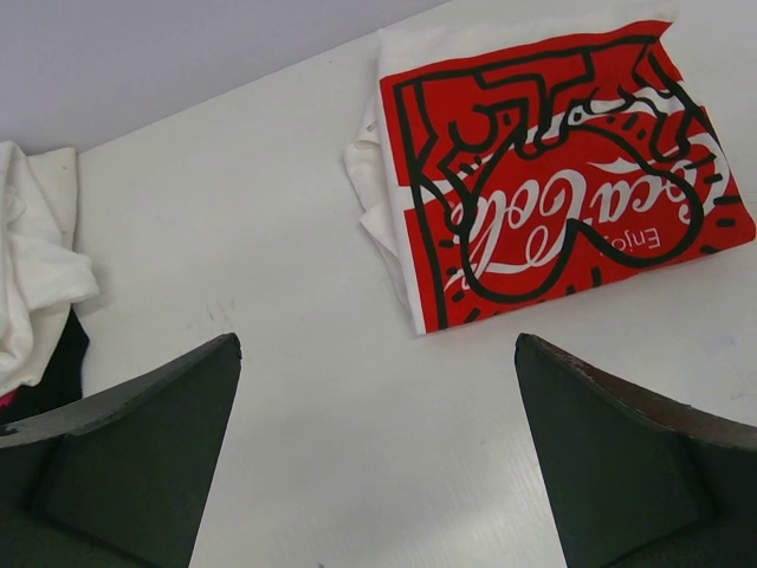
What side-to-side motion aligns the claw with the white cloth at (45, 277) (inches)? left 9.9
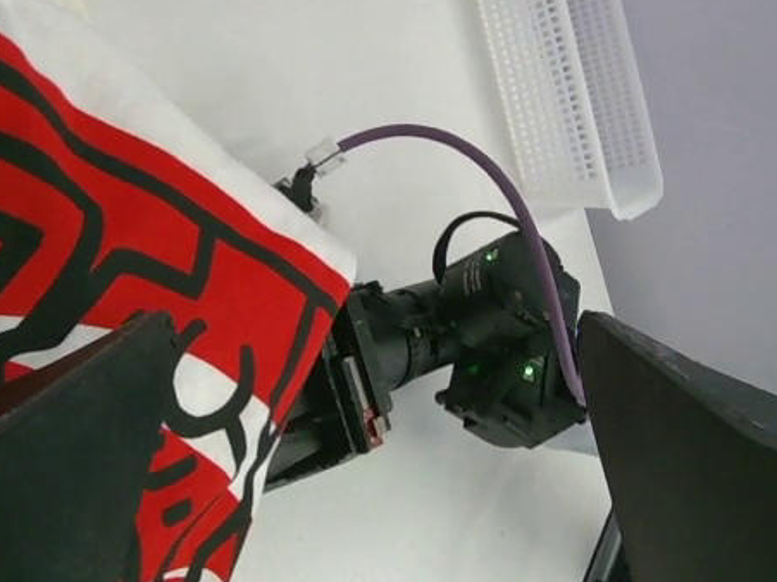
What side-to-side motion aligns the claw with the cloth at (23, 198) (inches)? left 3.6
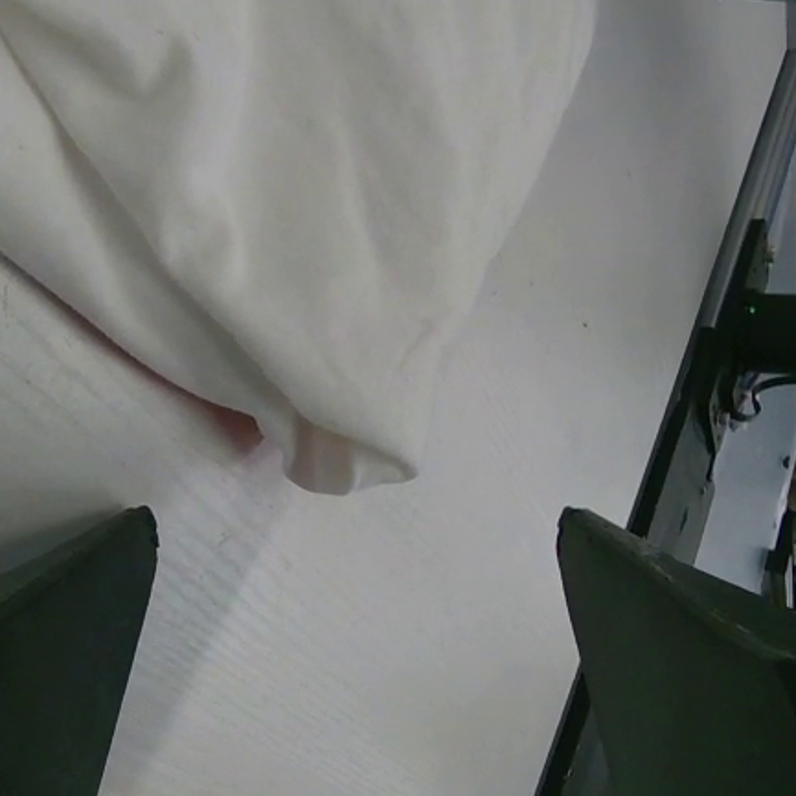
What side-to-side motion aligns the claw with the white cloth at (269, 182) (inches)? left 0.6
